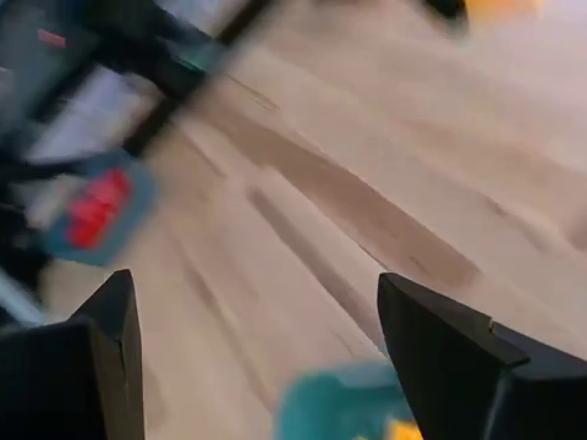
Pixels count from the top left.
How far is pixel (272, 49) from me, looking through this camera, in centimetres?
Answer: 52.2 cm from the camera.
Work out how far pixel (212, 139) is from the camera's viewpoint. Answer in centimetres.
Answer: Estimated at 50.2 cm.
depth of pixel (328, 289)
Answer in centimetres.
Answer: It's 32.5 cm away.
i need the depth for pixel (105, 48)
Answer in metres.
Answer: Pixel (105, 48) sits about 0.476 m away.
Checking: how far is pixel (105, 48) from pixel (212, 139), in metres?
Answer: I get 0.172 m.
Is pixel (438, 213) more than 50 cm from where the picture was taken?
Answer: No
